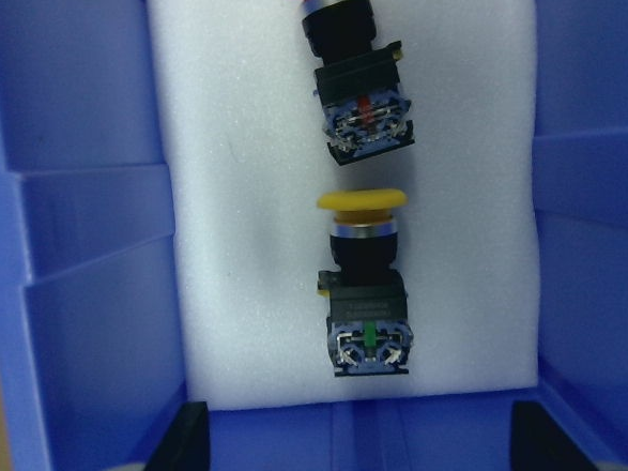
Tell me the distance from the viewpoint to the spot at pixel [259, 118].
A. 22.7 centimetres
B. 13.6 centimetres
A. 22.7 centimetres

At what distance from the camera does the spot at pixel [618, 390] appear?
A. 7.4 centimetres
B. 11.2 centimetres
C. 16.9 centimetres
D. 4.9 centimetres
C. 16.9 centimetres

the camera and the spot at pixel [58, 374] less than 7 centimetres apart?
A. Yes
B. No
B. No

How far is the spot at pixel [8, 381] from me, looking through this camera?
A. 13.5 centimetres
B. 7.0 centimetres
A. 13.5 centimetres

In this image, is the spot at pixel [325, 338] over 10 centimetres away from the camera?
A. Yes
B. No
A. Yes

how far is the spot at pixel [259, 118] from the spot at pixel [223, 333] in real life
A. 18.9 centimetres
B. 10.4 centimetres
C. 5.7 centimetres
B. 10.4 centimetres

